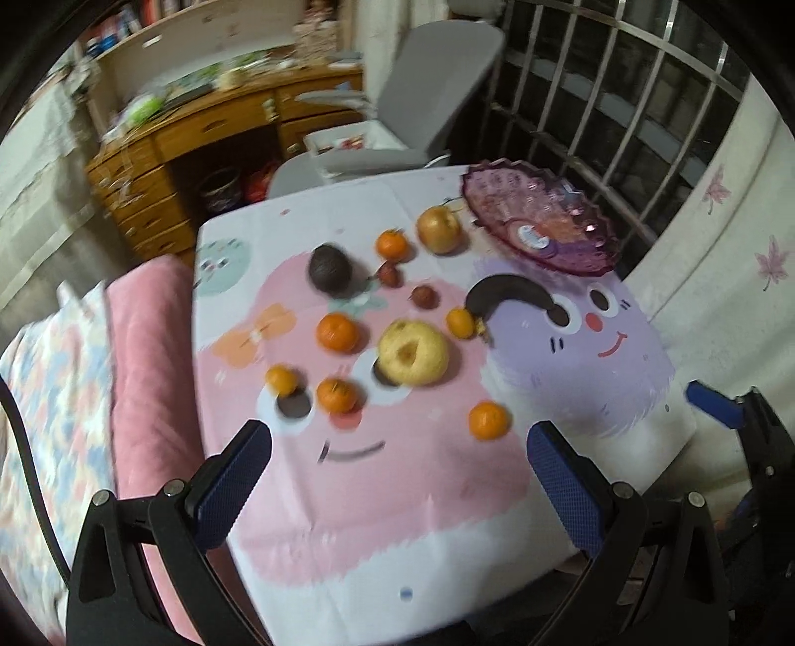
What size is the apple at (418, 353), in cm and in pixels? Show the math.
Real span ≈ 7.0 cm
Opposite edges: (377, 348), (448, 357)
Span in the image = √((448 − 377)² + (357 − 348)²) = 72 px
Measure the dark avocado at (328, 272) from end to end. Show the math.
Real span ≈ 5.5 cm
Opposite edges: (322, 291), (338, 248)
Span in the image = √((338 − 322)² + (291 − 248)²) = 46 px
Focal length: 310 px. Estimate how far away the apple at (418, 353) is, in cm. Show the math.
Distance from the camera = focal length × real span ÷ span in the image = 310 × 7.0 ÷ 72 = 30.1 cm
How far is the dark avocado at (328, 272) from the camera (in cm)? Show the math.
Distance from the camera = focal length × real span ÷ span in the image = 310 × 5.5 ÷ 46 = 37.1 cm
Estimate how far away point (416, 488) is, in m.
0.28
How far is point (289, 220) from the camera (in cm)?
45.0
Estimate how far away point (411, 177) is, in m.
0.52
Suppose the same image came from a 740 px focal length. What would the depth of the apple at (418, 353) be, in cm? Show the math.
Distance from the camera = focal length × real span ÷ span in the image = 740 × 7.0 ÷ 72 = 71.9 cm
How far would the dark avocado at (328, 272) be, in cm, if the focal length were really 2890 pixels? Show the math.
Distance from the camera = focal length × real span ÷ span in the image = 2890 × 5.5 ÷ 46 = 345.5 cm
